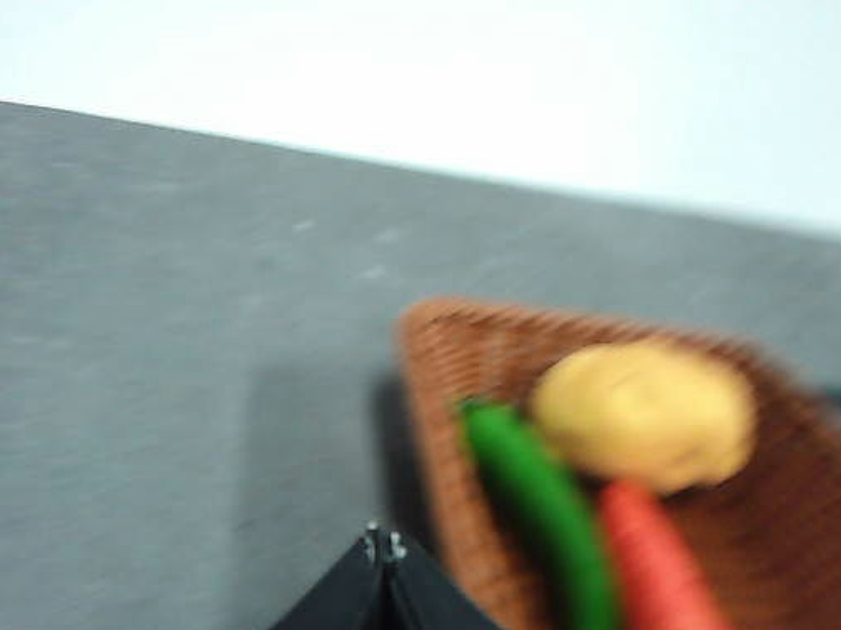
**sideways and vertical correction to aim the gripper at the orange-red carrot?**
right 96 mm, down 81 mm

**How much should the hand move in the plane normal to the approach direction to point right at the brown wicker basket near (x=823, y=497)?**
right 179 mm, down 77 mm

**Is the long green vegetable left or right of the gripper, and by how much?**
right 59 mm

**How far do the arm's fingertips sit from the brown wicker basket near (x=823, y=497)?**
261 mm

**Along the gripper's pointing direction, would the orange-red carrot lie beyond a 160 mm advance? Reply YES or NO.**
NO

